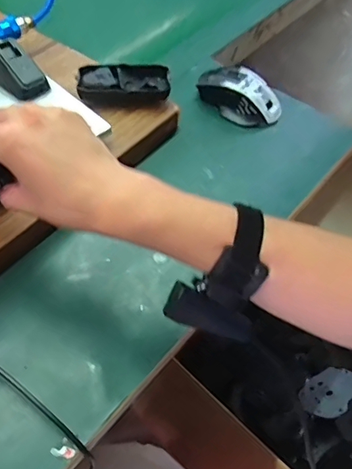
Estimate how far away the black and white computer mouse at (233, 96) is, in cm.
60.2
